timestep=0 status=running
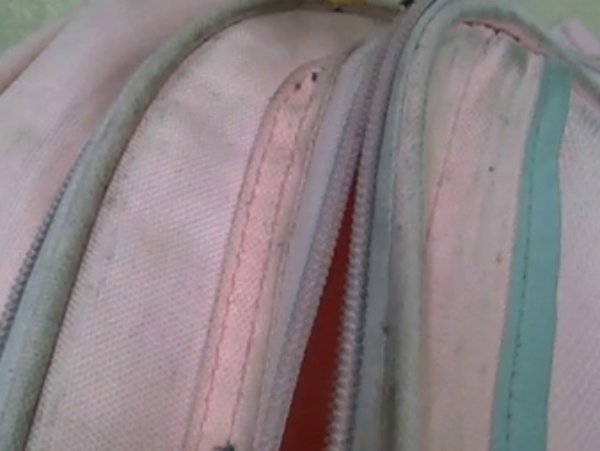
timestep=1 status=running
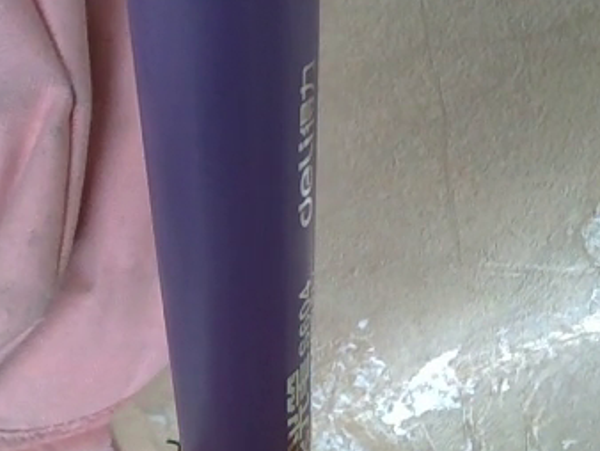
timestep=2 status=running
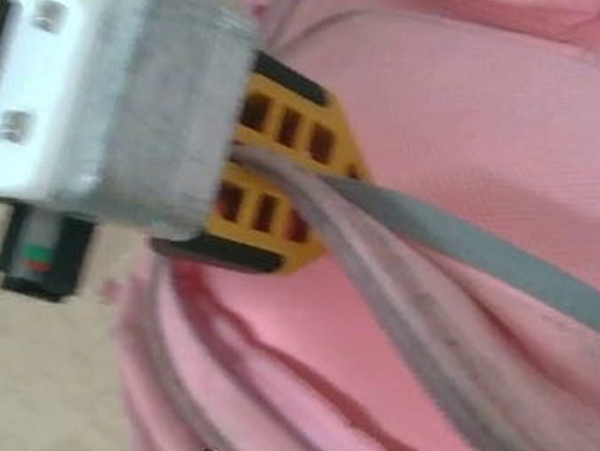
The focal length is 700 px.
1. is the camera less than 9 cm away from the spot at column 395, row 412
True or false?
False
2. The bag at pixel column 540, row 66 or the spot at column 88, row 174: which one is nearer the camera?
The spot at column 88, row 174
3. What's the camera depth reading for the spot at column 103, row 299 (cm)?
About 37.4 cm
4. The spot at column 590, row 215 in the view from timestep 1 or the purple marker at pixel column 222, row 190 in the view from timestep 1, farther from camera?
The spot at column 590, row 215 in the view from timestep 1
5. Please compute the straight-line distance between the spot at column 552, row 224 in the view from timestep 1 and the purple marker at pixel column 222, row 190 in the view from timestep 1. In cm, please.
About 10.3 cm
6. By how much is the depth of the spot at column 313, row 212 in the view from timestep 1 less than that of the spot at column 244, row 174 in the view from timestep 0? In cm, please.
5.1 cm
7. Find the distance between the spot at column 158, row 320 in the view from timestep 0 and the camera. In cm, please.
About 10.7 cm
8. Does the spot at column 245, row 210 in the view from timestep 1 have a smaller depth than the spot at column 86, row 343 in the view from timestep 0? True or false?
True
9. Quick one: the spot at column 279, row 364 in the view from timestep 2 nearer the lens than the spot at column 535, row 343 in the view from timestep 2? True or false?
False
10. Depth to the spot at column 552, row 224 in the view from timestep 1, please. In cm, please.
About 14.5 cm
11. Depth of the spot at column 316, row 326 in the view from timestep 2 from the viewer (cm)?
About 23.8 cm
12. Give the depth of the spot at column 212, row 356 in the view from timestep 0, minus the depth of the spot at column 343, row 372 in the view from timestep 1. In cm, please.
-7.1 cm
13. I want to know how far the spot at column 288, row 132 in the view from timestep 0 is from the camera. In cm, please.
About 12.0 cm
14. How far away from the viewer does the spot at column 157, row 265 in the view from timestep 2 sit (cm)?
About 27.3 cm
